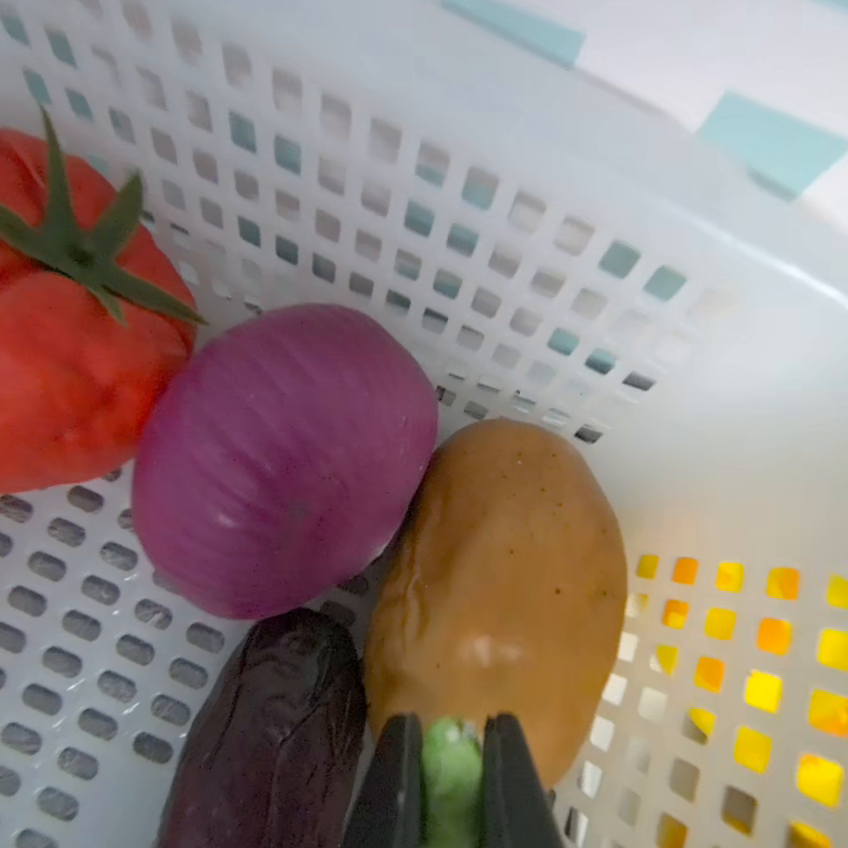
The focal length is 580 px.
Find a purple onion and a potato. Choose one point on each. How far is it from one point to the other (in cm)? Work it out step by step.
Purple onion: at (287, 440), depth ≈ 11.4 cm
Potato: at (502, 606), depth ≈ 12.6 cm
Gap in the image plane ≈ 5.5 cm
Depth gap = 12.6 - 11.4 = 1.2 cm
Distance = √(gap in the image plane² + depth gap²) = √(5.5² + 1.2²) = 5.6 cm
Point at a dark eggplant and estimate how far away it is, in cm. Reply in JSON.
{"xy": [270, 758], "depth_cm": 12.3}
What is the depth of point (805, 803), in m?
0.098
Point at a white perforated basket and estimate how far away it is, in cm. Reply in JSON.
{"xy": [374, 161], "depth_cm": 12.3}
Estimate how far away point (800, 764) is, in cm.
10.2
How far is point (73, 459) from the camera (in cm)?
12.4
